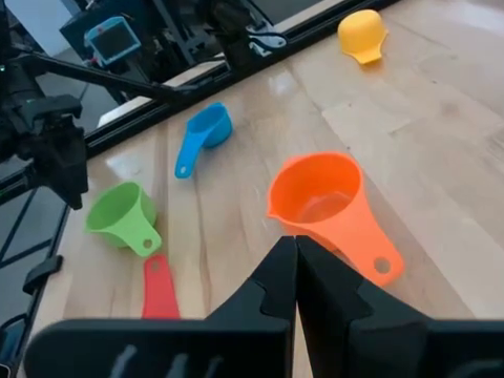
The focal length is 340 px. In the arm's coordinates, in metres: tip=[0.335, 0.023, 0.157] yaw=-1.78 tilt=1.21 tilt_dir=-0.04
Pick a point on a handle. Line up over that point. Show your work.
Handle: pixel (193, 140)
Spot straight below the gripper: below the image
Gap right in the image ≈ -0.168 m
Gap up in the image ≈ 0.322 m
Image right, in the arm's axes = (cos(yaw), sin(yaw)) = (cos(-1.78), sin(-1.78)) = (-0.208, -0.978)
Image up, in the arm's axes = (-sin(yaw), cos(yaw)) = (0.978, -0.208)
Move = gap right · image right + gap up · image up = -0.168 · (-0.208, -0.978) + 0.322 · (0.978, -0.208) = (0.350, 0.097) m
New position = tip + move = (0.335, 0.023) + (0.350, 0.097) = (0.685, 0.120) m
Length of the move = √(0.350² + 0.097²) = 0.363 m
Lined up to begin with (within 0.02 m)? 0.363 ≥ 0.02, so no
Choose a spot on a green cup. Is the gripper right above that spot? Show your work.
Green cup: pixel (133, 214)
Spot straight below the gripper: below the image
Gap right in the image ≈ -0.216 m
Gap up in the image ≈ 0.191 m
Image right, in the arm's axes = (cos(yaw), sin(yaw)) = (cos(-1.78), sin(-1.78)) = (-0.208, -0.978)
Image up, in the arm's axes = (-sin(yaw), cos(yaw)) = (0.978, -0.208)
Move = gap right · image right + gap up · image up = -0.216 · (-0.208, -0.978) + 0.191 · (0.978, -0.208) = (0.232, 0.172) m
New position = tip + move = (0.335, 0.023) + (0.232, 0.172) = (0.567, 0.195) m
Length of the move = √(0.232² + 0.172²) = 0.289 m
Lined up (within 0.02 m)? 0.289 ≥ 0.02, so no
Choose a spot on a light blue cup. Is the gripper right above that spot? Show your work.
Light blue cup: pixel (210, 125)
Spot straight below the gripper: below the image
Gap right in the image ≈ -0.152 m
Gap up in the image ≈ 0.364 m
Image right, in the arm's axes = (cos(yaw), sin(yaw)) = (cos(-1.78), sin(-1.78)) = (-0.208, -0.978)
Image up, in the arm's axes = (-sin(yaw), cos(yaw)) = (0.978, -0.208)
Move = gap right · image right + gap up · image up = -0.152 · (-0.208, -0.978) + 0.364 · (0.978, -0.208) = (0.388, 0.073) m
New position = tip + move = (0.335, 0.023) + (0.388, 0.073) = (0.723, 0.096) m
Length of the move = √(0.388² + 0.073²) = 0.395 m
Lined up (within 0.02 m)? 0.395 ≥ 0.02, so no
